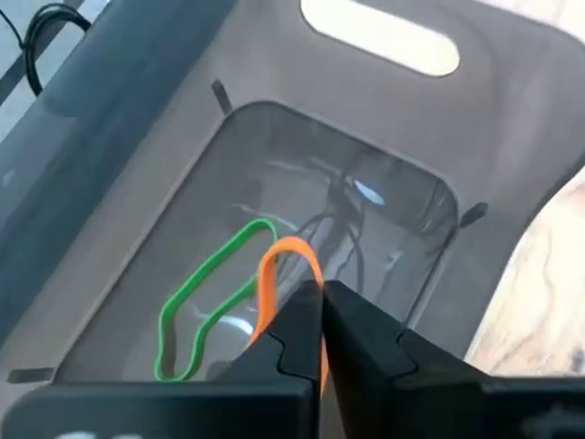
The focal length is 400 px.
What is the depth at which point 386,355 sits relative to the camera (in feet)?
0.21

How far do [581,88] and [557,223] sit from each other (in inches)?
3.36

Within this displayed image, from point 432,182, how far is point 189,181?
11.1 centimetres

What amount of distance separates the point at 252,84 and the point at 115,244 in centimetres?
10.3

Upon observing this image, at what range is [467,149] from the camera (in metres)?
0.18

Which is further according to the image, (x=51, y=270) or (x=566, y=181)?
(x=51, y=270)

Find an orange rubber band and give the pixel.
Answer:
(277, 283)

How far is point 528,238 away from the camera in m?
0.17

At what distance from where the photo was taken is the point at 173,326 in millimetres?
166

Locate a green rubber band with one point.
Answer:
(207, 300)

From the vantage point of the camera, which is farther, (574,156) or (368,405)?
(574,156)

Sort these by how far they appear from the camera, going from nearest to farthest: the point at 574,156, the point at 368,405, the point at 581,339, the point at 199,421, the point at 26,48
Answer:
the point at 199,421 → the point at 368,405 → the point at 574,156 → the point at 581,339 → the point at 26,48

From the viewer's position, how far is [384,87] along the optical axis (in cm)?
14.6

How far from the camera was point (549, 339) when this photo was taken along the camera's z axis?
156 mm

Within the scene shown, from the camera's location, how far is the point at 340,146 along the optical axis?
0.19 meters

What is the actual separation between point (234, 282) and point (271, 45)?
12.4 centimetres

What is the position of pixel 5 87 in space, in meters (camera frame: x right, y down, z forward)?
(-0.955, -0.440, 1.276)

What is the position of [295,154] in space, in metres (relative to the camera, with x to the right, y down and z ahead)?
(0.001, -0.031, 0.187)

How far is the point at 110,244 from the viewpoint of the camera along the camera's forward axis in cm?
17.9
